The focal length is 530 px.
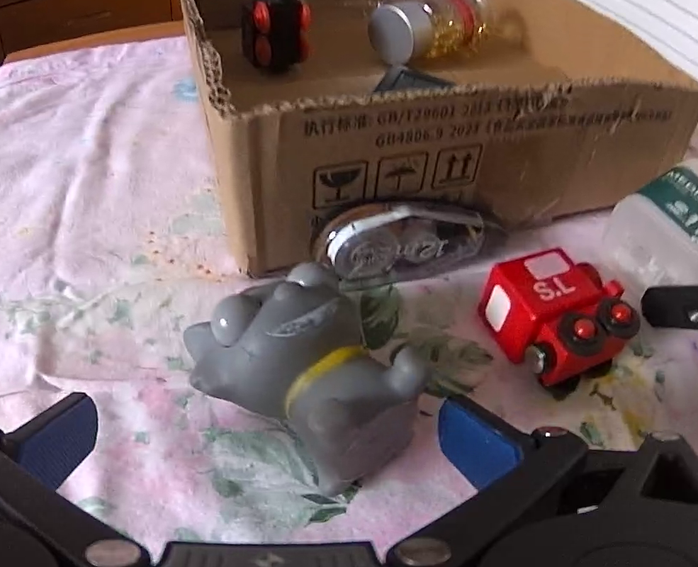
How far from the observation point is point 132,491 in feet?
0.483

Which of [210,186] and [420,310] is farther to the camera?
[210,186]

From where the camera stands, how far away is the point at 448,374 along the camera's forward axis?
0.622 ft

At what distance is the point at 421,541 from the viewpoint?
0.212 ft

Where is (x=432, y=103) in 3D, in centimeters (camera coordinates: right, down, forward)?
(2.9, -6.0, 17.0)

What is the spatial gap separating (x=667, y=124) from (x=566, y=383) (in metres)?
0.143

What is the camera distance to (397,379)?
13.1 centimetres

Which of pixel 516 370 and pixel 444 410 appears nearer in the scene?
pixel 444 410

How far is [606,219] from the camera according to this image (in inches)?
10.24

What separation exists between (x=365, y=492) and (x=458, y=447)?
47 millimetres

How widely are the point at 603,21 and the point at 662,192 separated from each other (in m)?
0.137

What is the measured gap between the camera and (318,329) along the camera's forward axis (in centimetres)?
13.5

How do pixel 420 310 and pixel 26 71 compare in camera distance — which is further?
pixel 26 71

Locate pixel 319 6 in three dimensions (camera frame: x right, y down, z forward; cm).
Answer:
(-1.5, -19.1, 33.0)

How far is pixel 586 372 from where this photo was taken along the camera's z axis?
0.194m

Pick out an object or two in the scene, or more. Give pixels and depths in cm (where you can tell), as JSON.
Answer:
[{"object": "floral sheet", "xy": [77, 194], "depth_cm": 23.4}, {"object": "clear correction-tape dispenser", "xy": [397, 242]}, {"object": "red toy train", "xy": [555, 315], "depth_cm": 17.8}, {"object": "grey rubber animal toy", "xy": [310, 366], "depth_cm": 13.4}, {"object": "cardboard box", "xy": [453, 151], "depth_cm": 19.1}]

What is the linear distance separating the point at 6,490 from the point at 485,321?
17.7 cm

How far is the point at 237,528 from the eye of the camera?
5.71 inches
